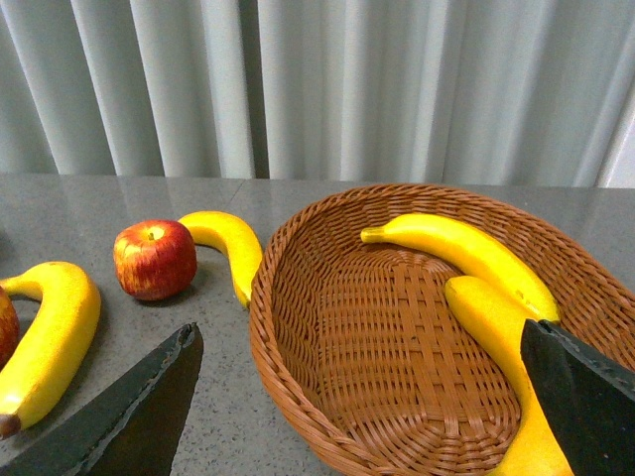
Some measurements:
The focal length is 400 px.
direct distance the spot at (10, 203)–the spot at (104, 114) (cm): 18
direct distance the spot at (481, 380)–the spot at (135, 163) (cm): 61
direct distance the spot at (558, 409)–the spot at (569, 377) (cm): 1
